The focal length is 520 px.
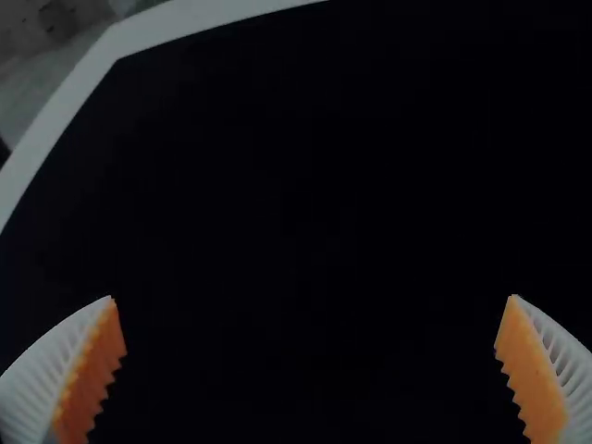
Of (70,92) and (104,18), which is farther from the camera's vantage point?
(104,18)

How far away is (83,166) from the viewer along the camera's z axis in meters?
0.602

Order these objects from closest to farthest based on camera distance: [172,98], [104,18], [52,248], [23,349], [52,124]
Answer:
1. [23,349]
2. [52,248]
3. [172,98]
4. [52,124]
5. [104,18]

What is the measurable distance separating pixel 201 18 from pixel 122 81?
0.182 metres

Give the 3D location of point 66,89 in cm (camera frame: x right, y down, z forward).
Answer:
(-47.0, -28.3, 87.7)

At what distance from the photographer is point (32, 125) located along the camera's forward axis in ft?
2.730

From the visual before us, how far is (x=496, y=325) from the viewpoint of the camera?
0.937 feet

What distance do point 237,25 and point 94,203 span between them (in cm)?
34.1

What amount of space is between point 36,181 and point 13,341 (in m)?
0.285

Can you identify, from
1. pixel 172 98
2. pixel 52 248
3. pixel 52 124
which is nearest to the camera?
pixel 52 248

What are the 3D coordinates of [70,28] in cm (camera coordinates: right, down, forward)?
(-233.7, -204.9, 424.9)

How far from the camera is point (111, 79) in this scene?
76.0 cm

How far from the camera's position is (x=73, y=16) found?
412.3cm

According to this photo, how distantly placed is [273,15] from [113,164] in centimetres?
30.7

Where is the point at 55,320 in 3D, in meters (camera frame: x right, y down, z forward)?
(-0.240, 0.086, 0.436)

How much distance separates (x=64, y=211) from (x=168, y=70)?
0.845ft

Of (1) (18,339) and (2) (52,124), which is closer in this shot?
(1) (18,339)

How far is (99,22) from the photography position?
165.21 inches

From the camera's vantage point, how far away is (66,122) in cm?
75.2

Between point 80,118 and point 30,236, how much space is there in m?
0.239

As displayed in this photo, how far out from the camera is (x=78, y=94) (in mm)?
816

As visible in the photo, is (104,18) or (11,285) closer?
(11,285)

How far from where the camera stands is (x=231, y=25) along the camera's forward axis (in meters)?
0.696
